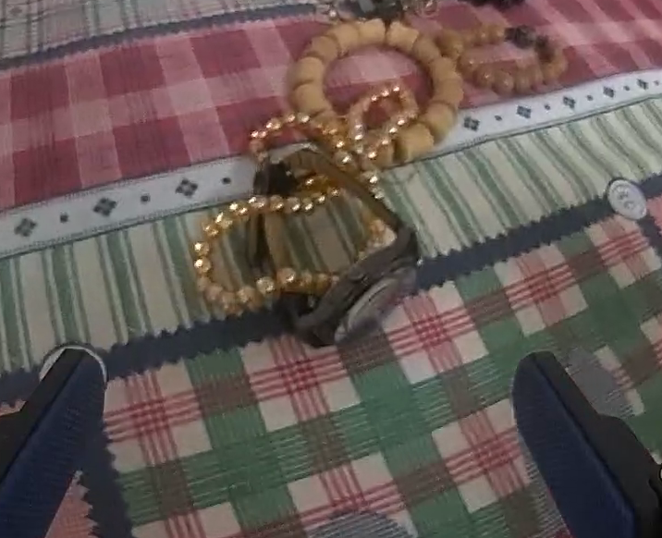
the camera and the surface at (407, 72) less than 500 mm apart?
Yep.

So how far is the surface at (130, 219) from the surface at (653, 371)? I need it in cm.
That's roughly 21.5 cm.

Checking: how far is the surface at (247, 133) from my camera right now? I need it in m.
Maybe 0.235 m.

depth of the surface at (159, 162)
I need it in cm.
Its depth is about 22.1 cm.

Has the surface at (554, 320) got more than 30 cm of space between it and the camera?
Nope.

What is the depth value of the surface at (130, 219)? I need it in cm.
It's 20.7 cm away.

